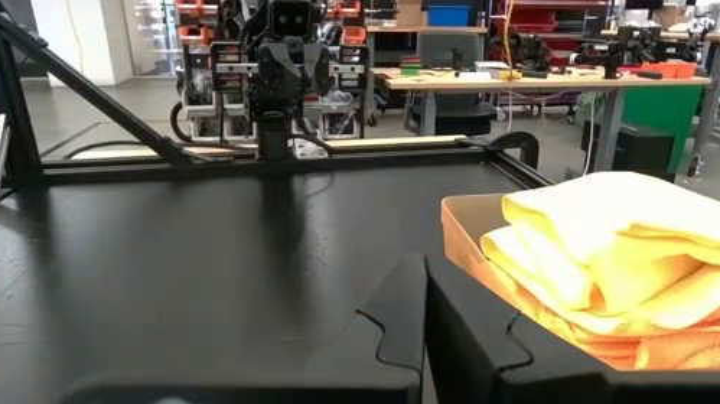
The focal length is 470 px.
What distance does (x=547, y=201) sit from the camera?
38.5 centimetres

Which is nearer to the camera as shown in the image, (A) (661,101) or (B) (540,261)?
(B) (540,261)

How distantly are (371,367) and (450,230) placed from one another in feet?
1.150

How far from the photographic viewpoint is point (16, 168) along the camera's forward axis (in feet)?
2.150

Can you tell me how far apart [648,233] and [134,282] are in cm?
39.3

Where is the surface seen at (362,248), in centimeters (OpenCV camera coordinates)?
(0.3, 4.6, 46.2)

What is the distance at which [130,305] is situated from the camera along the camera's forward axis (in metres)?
0.378

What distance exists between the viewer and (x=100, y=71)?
4.718m

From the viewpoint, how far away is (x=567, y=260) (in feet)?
1.076

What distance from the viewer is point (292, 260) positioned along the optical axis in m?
0.441

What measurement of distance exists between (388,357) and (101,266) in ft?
1.453

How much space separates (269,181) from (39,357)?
0.341 meters

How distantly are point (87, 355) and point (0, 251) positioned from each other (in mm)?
205

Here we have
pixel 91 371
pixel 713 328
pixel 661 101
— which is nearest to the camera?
pixel 713 328

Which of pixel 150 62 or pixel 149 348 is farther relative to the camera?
pixel 150 62

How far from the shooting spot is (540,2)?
3262 millimetres

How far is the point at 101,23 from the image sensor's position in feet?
15.106

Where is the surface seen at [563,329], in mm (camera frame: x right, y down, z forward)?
(121, 76, 274)

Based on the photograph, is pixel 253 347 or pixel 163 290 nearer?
pixel 253 347

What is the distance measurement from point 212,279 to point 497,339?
1.252ft

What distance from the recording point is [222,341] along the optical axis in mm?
341

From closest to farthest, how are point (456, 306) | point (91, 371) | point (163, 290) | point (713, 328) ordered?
point (456, 306), point (713, 328), point (91, 371), point (163, 290)

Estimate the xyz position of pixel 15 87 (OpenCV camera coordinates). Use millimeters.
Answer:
(-467, -156, 638)
